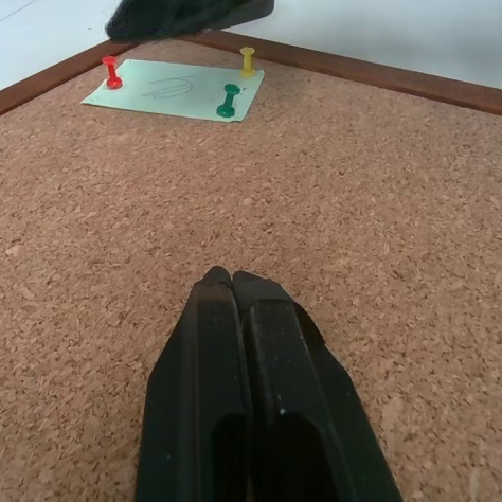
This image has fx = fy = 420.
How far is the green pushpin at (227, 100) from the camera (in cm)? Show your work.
True size ≈ 1.4 cm
Edge pixels: (224, 118), (231, 84)
Size in the image = √((231 - 224)² + (118 - 84)²) = 35 px
Distance = focal length × true size / size in the image = 420 × 1.4 / 35 = 16.8 cm
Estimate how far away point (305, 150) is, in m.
0.16
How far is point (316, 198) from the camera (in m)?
0.14
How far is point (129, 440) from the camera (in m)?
0.09
